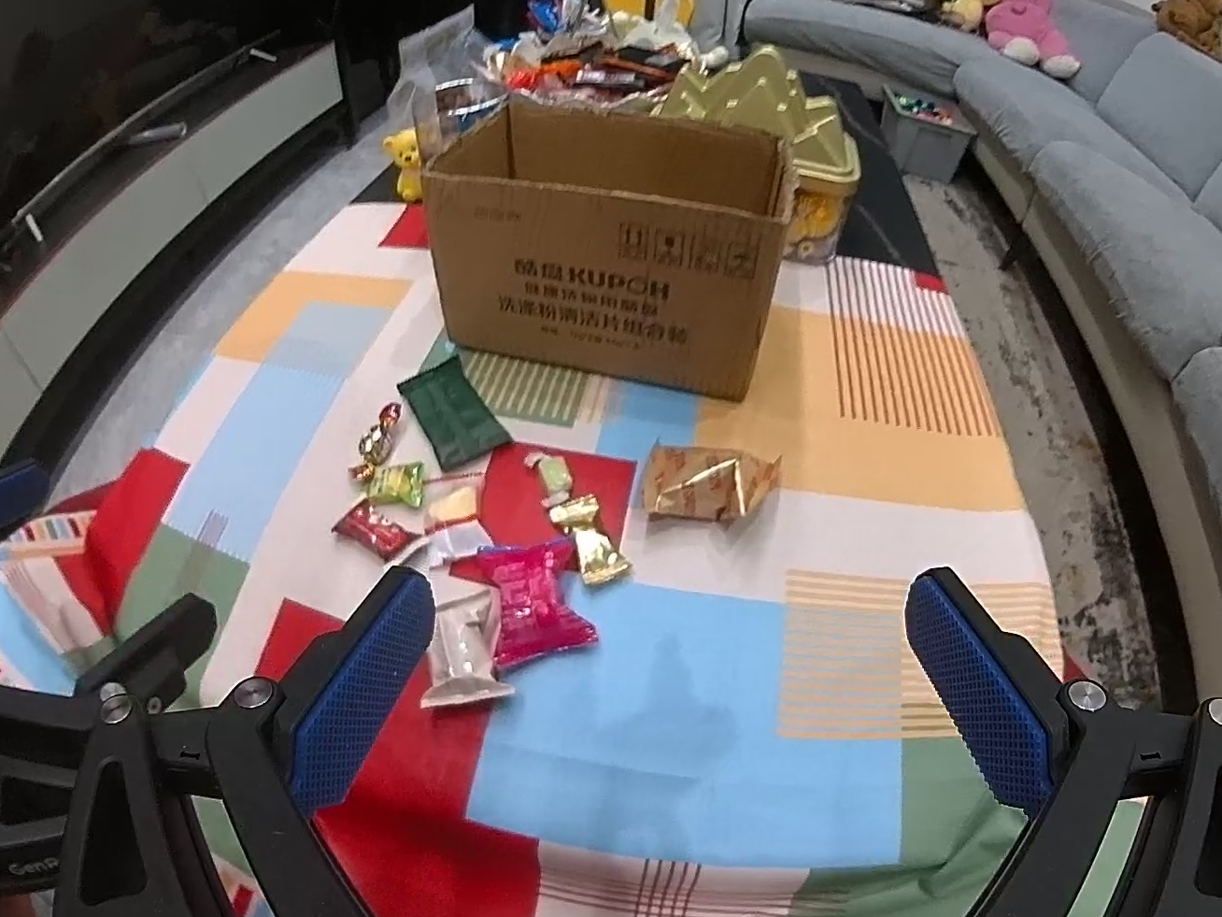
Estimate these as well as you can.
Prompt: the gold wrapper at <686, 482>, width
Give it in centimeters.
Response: 4.3

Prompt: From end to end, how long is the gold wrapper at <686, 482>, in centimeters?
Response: 7.7

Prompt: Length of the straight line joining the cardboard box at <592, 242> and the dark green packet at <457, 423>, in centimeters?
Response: 15.6

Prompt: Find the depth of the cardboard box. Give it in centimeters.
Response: 33.4

